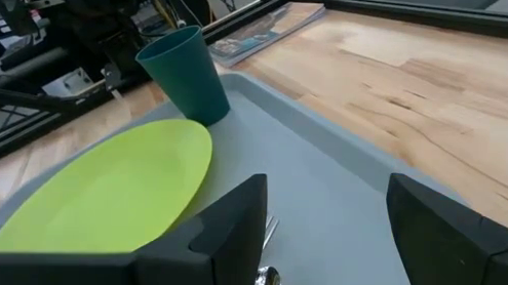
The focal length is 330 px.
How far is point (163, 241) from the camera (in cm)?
6.3
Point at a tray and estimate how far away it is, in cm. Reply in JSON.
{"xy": [331, 254], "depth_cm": 22.7}
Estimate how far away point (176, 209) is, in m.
0.292
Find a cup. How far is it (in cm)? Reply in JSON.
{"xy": [174, 58], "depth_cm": 35.2}
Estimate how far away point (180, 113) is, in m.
0.460
